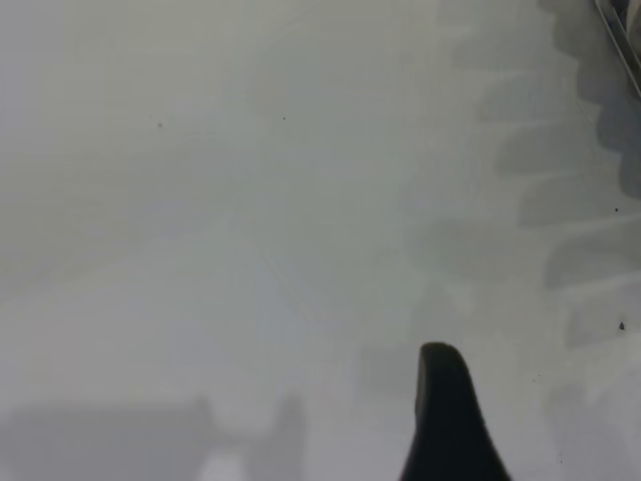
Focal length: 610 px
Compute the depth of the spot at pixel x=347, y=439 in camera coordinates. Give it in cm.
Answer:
31.3 centimetres
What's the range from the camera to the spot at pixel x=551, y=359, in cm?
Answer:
36.2 centimetres
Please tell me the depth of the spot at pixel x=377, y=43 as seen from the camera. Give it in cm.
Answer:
39.0 centimetres
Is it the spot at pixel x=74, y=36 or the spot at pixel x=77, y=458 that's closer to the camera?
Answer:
The spot at pixel x=77, y=458
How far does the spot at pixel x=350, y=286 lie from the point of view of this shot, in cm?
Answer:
33.8 centimetres
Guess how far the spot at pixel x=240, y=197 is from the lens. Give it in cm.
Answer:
33.5 centimetres
